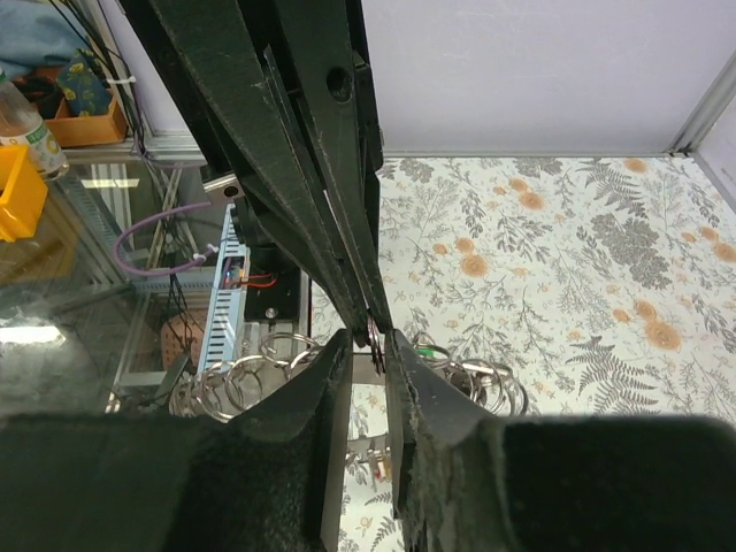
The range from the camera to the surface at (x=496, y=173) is 777 mm.
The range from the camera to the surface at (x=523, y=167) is 791 mm.
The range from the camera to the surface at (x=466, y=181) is 762 mm.
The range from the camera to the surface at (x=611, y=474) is 31 mm.
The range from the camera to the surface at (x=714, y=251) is 691 mm.
